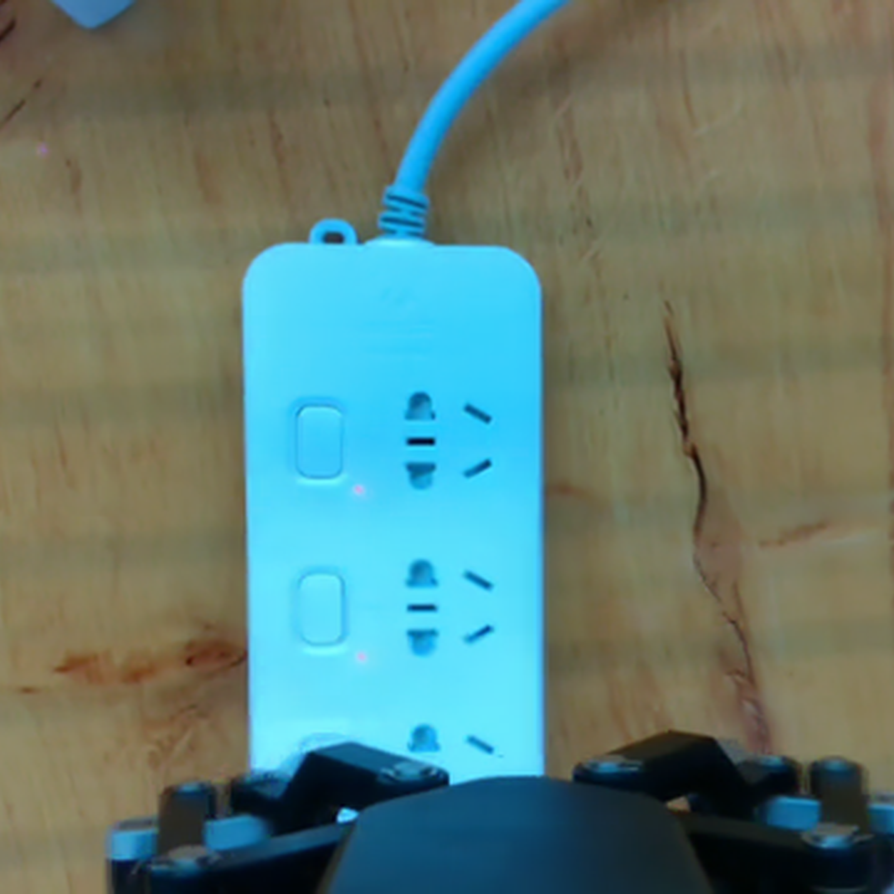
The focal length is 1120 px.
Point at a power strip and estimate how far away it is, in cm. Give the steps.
Location: (391, 321)
Opposite edges: (246, 502), (539, 498)
Span in pixels = sqrt((539 - 246)**2 + (502 - 498)**2) = 293 px
Real span ~ 7.4 cm
Depth = focal length * real span / span in pixels = 1120 * 7.4 / 293 = 28.3 cm
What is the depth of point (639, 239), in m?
0.310
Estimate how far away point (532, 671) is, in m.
0.289
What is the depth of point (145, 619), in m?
0.309
